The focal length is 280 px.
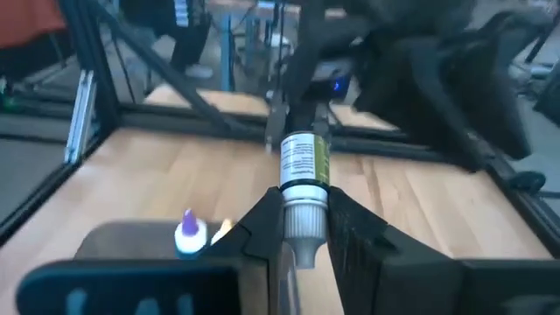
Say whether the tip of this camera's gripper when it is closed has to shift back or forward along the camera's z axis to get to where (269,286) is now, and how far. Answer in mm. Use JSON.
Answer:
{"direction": "back", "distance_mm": 43}

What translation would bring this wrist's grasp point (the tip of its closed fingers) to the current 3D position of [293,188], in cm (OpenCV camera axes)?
(-0.6, -0.8, -1.2)

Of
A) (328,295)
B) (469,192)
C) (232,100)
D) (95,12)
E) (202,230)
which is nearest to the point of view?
(202,230)

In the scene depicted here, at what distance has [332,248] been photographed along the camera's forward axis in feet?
0.311

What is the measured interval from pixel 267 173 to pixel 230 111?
19.1 cm

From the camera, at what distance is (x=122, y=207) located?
0.389 m

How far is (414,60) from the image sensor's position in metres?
0.156

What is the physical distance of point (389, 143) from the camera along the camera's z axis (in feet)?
1.787

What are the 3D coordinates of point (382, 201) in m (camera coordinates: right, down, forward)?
(0.163, 0.070, 0.440)

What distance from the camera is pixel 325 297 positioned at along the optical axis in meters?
0.314

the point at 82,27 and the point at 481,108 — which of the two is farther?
the point at 82,27

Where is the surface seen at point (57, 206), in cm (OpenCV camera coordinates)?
(-30.6, 6.7, 38.1)

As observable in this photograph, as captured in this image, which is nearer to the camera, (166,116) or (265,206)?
(265,206)

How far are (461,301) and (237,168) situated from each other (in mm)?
446

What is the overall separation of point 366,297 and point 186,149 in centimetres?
47.7

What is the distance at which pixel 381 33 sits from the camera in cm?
15.9

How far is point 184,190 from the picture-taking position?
42.4cm

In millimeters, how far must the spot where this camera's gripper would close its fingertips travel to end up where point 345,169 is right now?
401

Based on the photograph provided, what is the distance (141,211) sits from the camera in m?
0.386

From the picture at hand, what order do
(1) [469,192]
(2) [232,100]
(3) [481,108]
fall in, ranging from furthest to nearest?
1. (2) [232,100]
2. (1) [469,192]
3. (3) [481,108]

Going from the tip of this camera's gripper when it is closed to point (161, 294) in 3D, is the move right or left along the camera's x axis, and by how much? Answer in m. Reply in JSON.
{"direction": "left", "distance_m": 0.025}

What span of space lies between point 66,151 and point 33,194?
91 millimetres

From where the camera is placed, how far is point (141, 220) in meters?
0.277

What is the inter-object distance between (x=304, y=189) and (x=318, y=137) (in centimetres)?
2.2

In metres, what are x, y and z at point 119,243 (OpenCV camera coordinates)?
(-0.156, 0.084, 0.271)

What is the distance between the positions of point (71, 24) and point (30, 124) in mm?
237

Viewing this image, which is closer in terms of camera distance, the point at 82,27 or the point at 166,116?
the point at 82,27
